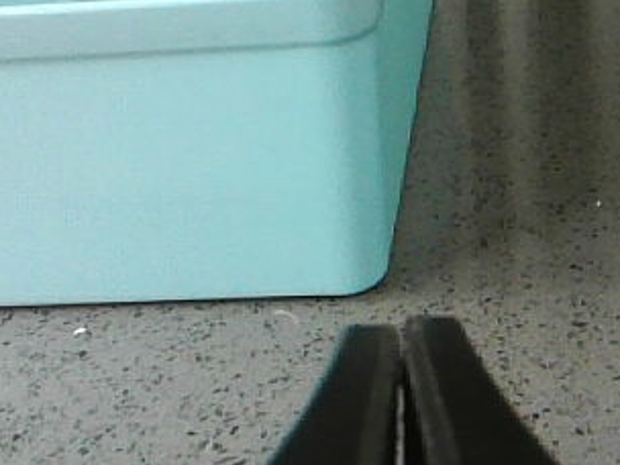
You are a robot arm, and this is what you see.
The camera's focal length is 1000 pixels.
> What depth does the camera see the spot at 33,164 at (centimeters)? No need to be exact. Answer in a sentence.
The distance from the camera to the spot at 33,164 is 30 cm.
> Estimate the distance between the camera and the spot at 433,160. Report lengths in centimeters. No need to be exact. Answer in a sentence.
The z-distance from the camera to the spot at 433,160 is 38 cm.
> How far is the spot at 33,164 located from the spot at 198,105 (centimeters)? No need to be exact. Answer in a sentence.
The real-world distance between the spot at 33,164 and the spot at 198,105 is approximately 5 cm.
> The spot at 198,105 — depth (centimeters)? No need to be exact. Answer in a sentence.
From the lens, the spot at 198,105 is about 28 cm away.
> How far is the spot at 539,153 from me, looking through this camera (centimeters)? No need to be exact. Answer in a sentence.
The camera is separated from the spot at 539,153 by 38 cm.
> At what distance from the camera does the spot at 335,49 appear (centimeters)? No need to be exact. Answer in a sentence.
Looking through the camera, the spot at 335,49 is about 26 cm away.
